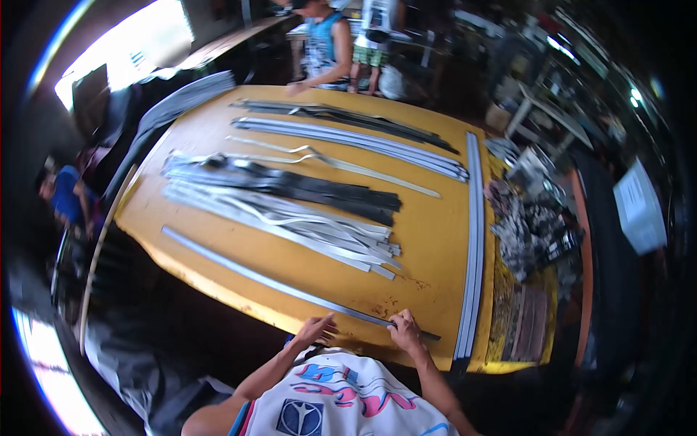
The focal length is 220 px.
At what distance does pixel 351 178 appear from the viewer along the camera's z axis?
0.827m

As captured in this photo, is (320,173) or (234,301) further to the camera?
(320,173)

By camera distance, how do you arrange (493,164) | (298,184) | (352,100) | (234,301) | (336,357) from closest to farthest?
(336,357) < (234,301) < (298,184) < (493,164) < (352,100)

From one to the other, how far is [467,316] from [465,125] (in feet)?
3.250

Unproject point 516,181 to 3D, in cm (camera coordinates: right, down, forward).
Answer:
(85.1, -24.6, 84.9)

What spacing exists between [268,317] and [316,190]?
0.477m

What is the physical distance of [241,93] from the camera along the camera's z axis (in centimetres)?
112.7

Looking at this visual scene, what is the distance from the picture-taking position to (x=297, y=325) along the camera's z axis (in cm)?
64.1

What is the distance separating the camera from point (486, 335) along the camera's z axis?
0.585 meters

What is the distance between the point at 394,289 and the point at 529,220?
0.611 m

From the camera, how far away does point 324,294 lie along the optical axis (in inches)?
26.45

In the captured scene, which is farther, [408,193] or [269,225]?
[408,193]

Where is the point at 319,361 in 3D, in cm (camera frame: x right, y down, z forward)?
(-5.7, 29.8, 44.6)

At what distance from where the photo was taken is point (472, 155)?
911mm

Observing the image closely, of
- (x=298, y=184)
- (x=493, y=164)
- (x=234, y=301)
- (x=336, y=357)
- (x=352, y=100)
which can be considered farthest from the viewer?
(x=352, y=100)

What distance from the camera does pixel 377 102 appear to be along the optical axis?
105.0 cm

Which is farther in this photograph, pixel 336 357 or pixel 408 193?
pixel 408 193

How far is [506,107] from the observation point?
5.637 ft

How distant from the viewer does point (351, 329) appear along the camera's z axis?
0.628 m

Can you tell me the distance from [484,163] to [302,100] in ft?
3.245

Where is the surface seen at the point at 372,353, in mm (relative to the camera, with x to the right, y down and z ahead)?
(87, 380, 616)

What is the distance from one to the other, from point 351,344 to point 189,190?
91.1 cm

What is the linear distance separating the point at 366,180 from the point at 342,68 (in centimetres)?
68.4
